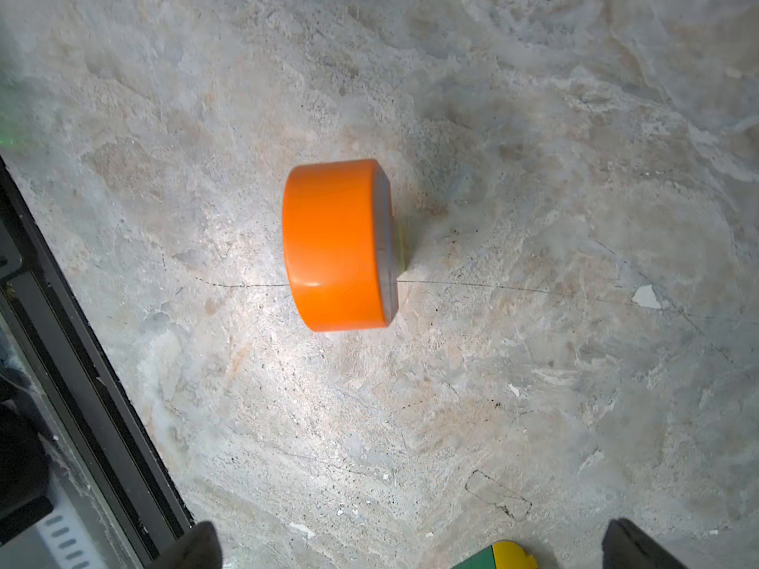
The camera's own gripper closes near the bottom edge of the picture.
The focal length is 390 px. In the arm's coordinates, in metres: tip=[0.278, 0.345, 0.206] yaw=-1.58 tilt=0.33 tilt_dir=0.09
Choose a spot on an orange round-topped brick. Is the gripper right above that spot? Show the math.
Orange round-topped brick: at (338, 219)
Going straight down, the gripper lands at: (414, 359)
Offset right in the image: about -0.025 m
Offset up in the image: about 0.079 m
Image right, in the arm's axes = (cos(yaw), sin(yaw)) = (cos(-1.58), sin(-1.58)) = (-0.009, -1.000)
Image up, in the arm's axes = (-sin(yaw), cos(yaw)) = (1.000, -0.009)
Move = offset right * image right + offset up * image up = -0.025 * (-0.009, -1.000) + 0.079 * (1.000, -0.009) = (0.079, 0.024) m
Target = tip + move = (0.278, 0.345) + (0.079, 0.024) = (0.357, 0.369) m
Length of the move = sqrt(0.079^2 + 0.024^2) = 0.083 m
Lined up (within 0.02 m)? 0.083 >= 0.02, so no
